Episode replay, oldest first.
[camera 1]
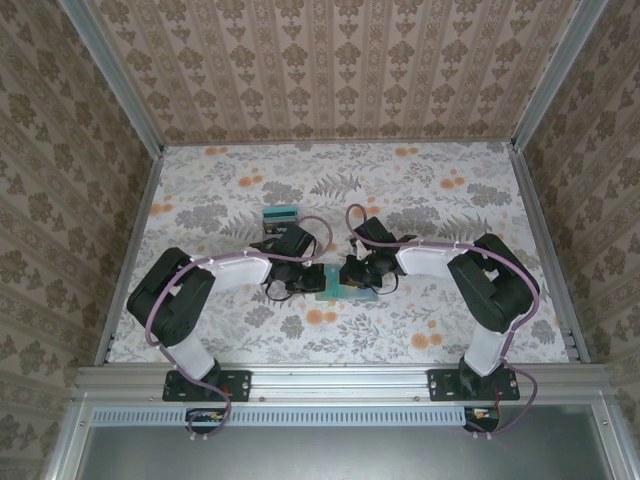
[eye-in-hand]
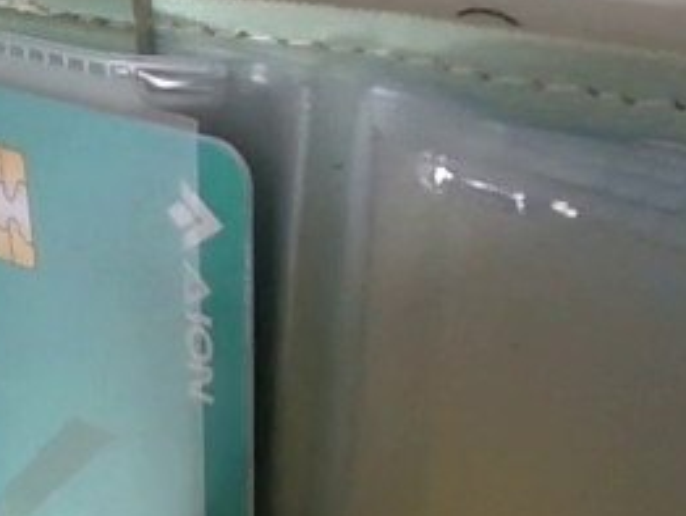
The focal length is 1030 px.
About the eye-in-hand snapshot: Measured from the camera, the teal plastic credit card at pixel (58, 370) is 9.0 cm away.
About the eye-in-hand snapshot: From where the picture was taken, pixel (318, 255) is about 7.5 cm away.
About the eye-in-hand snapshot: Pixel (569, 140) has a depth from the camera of 6.4 cm.
